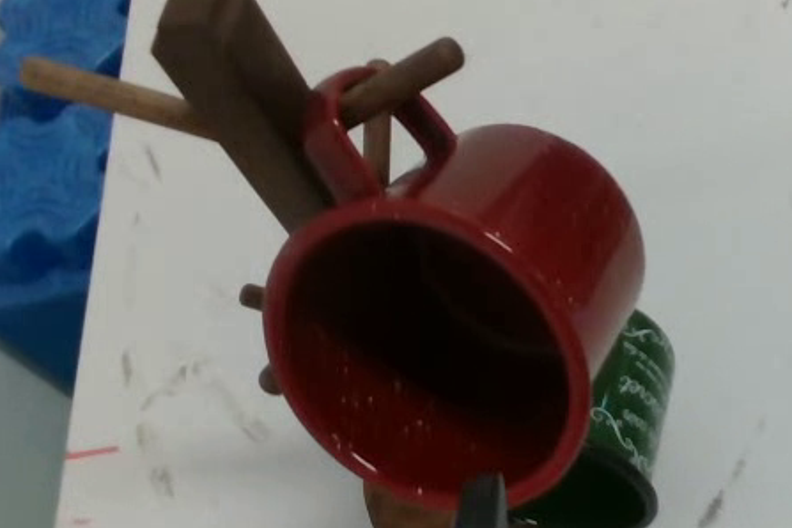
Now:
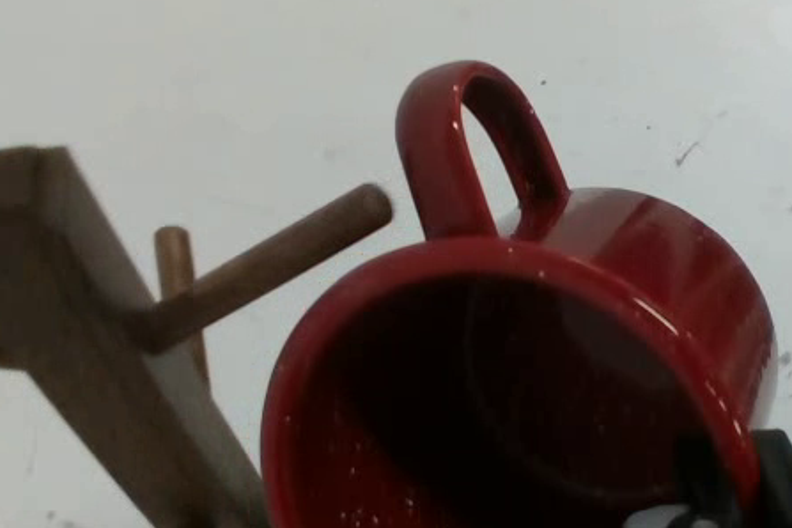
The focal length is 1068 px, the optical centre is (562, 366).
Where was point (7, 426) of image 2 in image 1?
[243, 317]
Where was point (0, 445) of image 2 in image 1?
[240, 333]
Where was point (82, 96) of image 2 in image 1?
hidden
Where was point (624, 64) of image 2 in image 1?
out of view
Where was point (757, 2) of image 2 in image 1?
out of view
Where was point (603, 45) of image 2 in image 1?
out of view
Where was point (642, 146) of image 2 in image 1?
out of view
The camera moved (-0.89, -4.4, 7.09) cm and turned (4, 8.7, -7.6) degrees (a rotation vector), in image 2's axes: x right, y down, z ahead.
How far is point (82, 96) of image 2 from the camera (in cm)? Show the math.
In image 1: hidden, so can't triangulate
Estimated depth ≈ 63.0 cm
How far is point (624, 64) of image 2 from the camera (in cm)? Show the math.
In image 1: out of view, so can't triangulate
Estimated depth ≈ 65.5 cm
